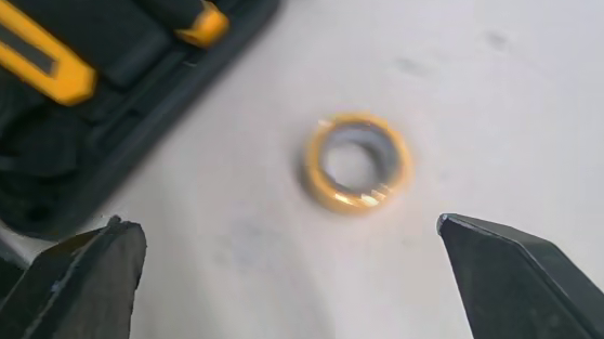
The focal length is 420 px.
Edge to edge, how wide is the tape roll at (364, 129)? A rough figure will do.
4 cm
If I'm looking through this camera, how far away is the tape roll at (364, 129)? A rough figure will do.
19 cm
